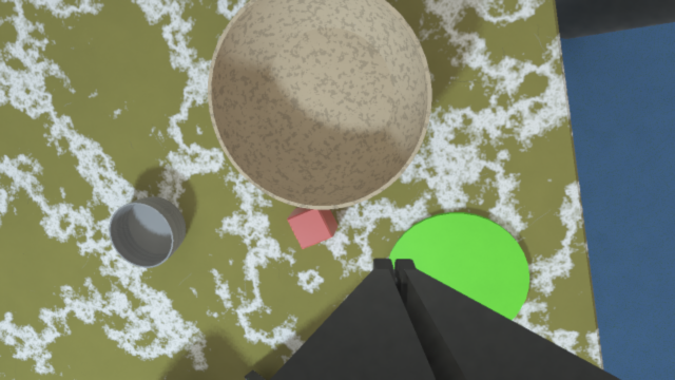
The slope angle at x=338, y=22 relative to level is 48°.
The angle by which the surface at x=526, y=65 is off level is 0°.
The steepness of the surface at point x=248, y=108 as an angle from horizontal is 55°.
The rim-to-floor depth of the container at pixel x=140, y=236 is 0.020m.
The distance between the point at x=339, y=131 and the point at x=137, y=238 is 0.174m.
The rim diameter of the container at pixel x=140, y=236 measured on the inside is 0.046m.
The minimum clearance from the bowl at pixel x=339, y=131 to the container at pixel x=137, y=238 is 0.078m.
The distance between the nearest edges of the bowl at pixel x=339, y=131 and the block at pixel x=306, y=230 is 0.012m.
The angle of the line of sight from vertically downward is 18°.
